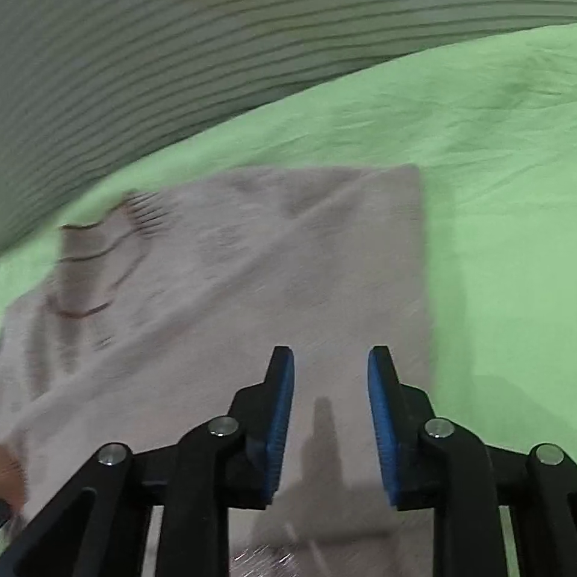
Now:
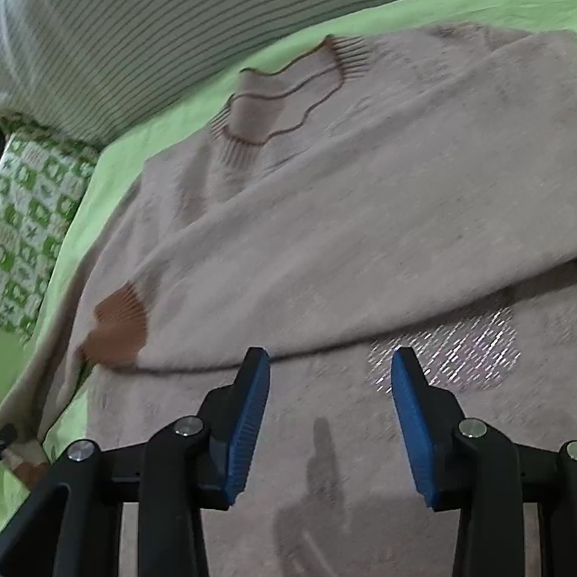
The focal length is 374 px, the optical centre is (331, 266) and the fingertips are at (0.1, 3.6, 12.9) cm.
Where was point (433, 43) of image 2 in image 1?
[230, 199]
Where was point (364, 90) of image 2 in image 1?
[160, 265]
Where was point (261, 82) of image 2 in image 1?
[80, 241]
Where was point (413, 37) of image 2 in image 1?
[208, 192]
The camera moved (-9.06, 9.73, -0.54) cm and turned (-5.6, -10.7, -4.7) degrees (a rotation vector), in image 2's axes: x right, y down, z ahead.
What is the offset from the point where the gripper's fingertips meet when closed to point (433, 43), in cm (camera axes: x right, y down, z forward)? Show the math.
In image 1: (230, 199)
Lens distortion: too large to triangulate
Estimated depth ≈ 22.0 cm
Right of the camera ≈ 7.1 cm
Down from the camera ≈ -15.6 cm
From the fingertips = (right, down, depth) - fingertips = (7.1, -15.6, 22.0) - (0.1, 3.6, 12.9) = (7.0, -19.2, 9.1) cm
Between the fingers? no
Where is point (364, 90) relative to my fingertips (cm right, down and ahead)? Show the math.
In image 1: (160, 265)
Lens distortion: too large to triangulate
Estimated depth ≈ 23.7 cm
Right of the camera ≈ 2.3 cm
Down from the camera ≈ -12.2 cm
From the fingertips = (right, down, depth) - fingertips = (2.3, -12.2, 23.7) - (0.1, 3.6, 12.9) = (2.2, -15.8, 10.8) cm
Between the fingers? no
